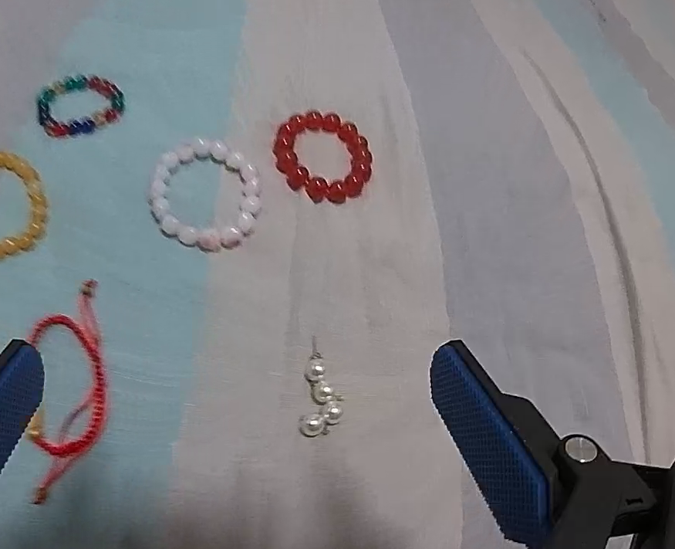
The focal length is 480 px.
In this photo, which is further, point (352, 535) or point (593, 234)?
point (593, 234)

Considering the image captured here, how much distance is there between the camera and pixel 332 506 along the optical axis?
0.212 m

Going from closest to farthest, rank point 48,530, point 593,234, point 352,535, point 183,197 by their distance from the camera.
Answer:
point 48,530
point 352,535
point 183,197
point 593,234

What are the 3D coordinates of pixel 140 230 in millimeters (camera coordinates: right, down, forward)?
(-113, -24, 255)

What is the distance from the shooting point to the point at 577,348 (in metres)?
0.297

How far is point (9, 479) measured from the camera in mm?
172

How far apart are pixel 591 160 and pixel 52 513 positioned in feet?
1.608

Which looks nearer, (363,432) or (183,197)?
(363,432)

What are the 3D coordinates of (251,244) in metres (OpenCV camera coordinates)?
(-0.049, -0.017, 0.270)

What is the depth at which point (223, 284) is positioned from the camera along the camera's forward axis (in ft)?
0.831

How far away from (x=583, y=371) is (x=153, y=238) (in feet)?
0.948

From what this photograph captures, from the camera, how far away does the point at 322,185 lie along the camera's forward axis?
29.9 centimetres

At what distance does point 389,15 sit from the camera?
18.22 inches

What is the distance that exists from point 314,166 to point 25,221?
0.615ft

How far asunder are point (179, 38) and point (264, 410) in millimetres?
310

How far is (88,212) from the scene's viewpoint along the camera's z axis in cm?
25.0

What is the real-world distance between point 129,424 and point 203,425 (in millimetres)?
36

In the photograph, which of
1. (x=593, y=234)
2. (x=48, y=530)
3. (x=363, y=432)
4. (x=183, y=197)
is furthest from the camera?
(x=593, y=234)

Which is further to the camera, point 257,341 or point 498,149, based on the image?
point 498,149

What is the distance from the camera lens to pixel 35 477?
177 mm

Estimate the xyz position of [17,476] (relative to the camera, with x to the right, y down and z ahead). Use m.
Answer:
(-0.144, 0.103, 0.174)

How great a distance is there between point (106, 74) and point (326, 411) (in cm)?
28.8

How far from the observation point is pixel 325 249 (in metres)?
0.280
